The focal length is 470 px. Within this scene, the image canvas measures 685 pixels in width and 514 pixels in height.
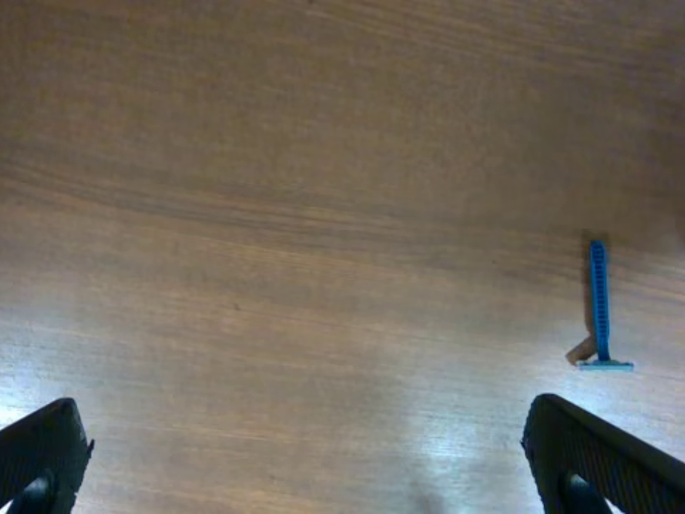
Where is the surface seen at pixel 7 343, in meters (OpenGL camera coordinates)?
(-0.269, -0.070, -0.353)

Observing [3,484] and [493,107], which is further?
[493,107]

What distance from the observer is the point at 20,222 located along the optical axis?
13.40 inches

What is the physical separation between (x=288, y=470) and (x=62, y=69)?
0.372 metres

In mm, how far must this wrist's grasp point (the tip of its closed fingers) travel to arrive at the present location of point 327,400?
315

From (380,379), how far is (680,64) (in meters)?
0.356

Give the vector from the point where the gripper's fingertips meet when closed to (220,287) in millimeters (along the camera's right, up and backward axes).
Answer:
(-92, 9, -275)

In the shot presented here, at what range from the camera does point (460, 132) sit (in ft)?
1.237

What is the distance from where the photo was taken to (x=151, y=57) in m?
0.336

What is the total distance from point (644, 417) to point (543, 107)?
0.978 ft

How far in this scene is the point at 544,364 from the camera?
0.419m

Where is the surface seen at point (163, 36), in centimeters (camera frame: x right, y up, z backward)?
(-13.3, 16.4, -33.5)

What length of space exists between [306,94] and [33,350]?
299 millimetres

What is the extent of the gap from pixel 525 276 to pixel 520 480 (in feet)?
0.631

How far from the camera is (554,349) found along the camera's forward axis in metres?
0.418

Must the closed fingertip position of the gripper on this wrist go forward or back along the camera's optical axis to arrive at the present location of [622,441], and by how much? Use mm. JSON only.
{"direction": "back", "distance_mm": 21}

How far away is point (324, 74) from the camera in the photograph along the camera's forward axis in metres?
0.355

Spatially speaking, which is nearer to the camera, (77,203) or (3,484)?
(3,484)

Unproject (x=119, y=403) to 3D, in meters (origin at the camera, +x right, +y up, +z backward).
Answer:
(-0.186, -0.122, -0.373)

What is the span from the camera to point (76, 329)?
35.9 centimetres

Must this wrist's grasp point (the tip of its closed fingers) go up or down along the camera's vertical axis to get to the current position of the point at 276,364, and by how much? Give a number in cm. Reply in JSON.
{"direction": "down", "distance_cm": 5.7}

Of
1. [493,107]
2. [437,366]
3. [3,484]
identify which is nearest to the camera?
[3,484]

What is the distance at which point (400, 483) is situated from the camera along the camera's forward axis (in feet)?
1.376

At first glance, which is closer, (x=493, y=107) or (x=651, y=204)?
(x=493, y=107)

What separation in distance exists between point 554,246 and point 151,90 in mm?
349

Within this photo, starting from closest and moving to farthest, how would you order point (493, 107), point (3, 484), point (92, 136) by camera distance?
point (3, 484), point (92, 136), point (493, 107)

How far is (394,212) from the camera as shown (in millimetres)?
379
